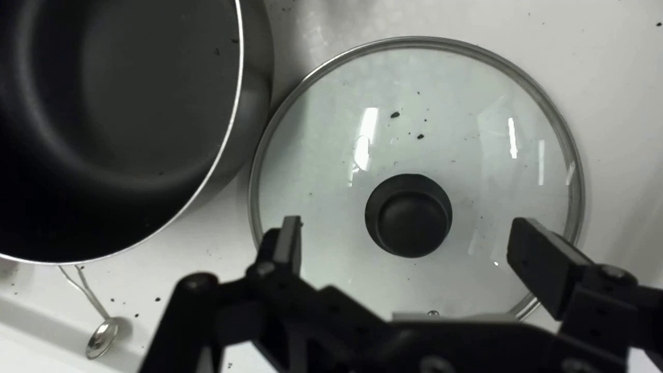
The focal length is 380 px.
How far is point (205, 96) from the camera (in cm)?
31.0
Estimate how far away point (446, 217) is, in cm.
26.2
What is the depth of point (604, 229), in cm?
28.7
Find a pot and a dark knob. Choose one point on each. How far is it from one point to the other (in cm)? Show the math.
Pot: at (137, 75), depth ~ 31.4 cm
Dark knob: at (408, 203), depth ~ 26.1 cm
Gap in the image plane ~ 23.7 cm
Depth gap = 31.4 - 26.1 = 5.3 cm
Straight-line distance = sqrt(gap in the image plane**2 + depth gap**2) = sqrt(23.7**2 + 5.3**2) = 24.3 cm
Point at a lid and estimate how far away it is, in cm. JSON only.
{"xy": [417, 151], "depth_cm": 29.2}
